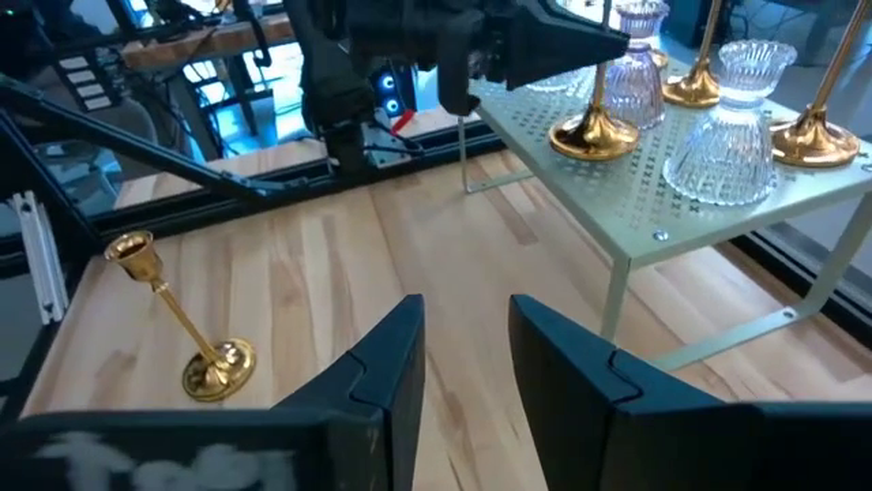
The side of the gripper that the tall brass candle stick holder at 592,137 is on is the right.
The range from the camera to the gold candle holder at 812,143 is 0.318 meters.
The gripper is lined up with the gold candle holder at 812,143 once it moves 0.264 meters right and 0.011 meters up.
The gripper-frame vertical offset from the gripper line to the tall brass candle stick holder at 592,137 comes out to 0.011 meters up.
Along where the gripper points, the separation between its tips and the tall brass candle stick holder at 592,137 is 0.265 meters.
